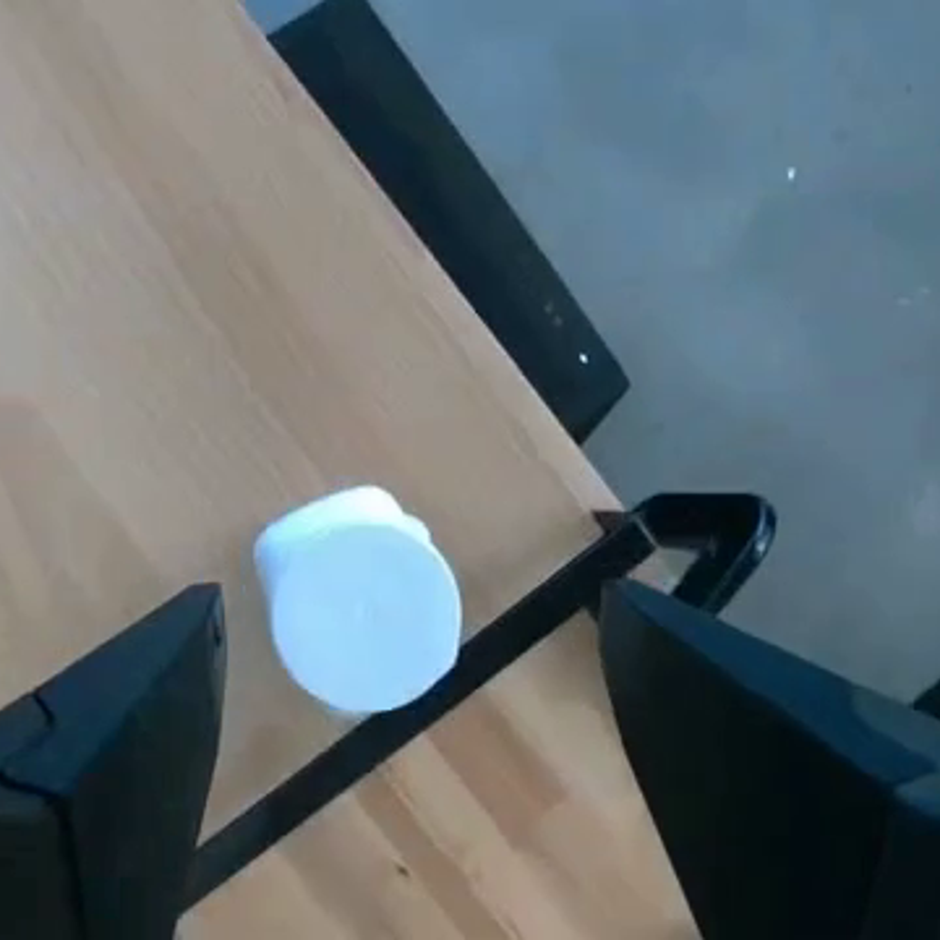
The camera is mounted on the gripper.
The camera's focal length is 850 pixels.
Input: Estimate the straight-line distance from the gripper tips to the shelf-corner bottle @ 361,599. Give it in centimetres.
Output: 6.3 cm from the fingertips.
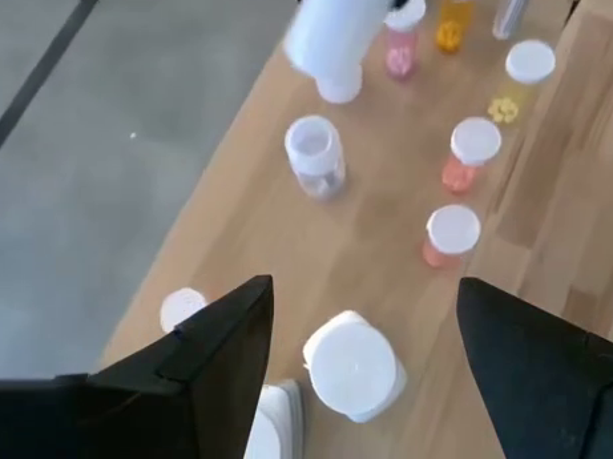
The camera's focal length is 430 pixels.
Input: Estimate the straight-line distance from the gripper tips to the large white-capped bottle @ 353,370. Give it in centimetres.
Output: 9.4 cm from the fingertips.
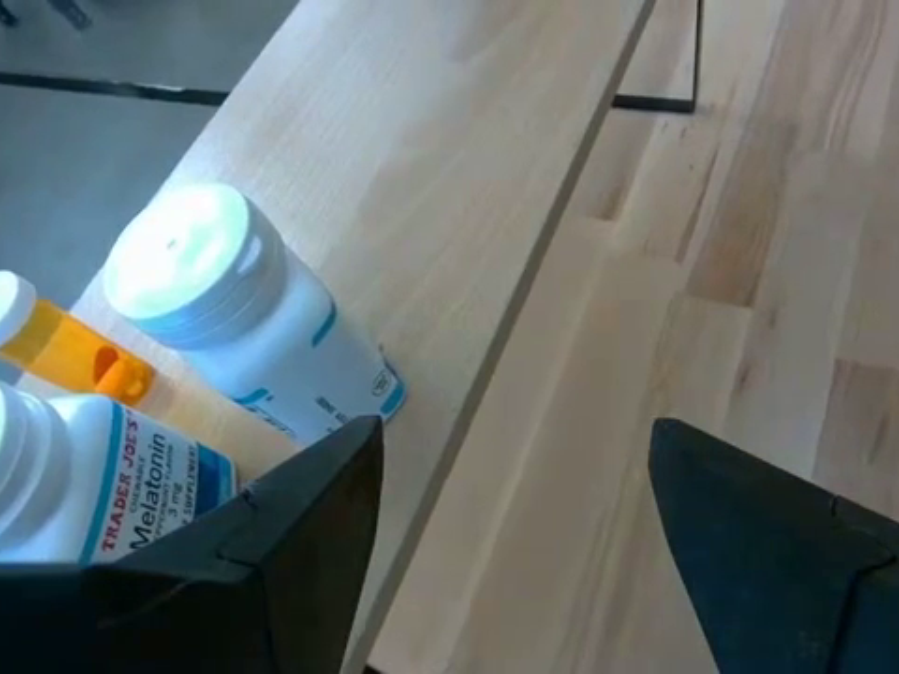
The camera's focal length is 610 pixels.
Input: Estimate the straight-line distance from the gripper tips to the board @ 431,206. Give it in centimetres.
Output: 14.7 cm from the fingertips.
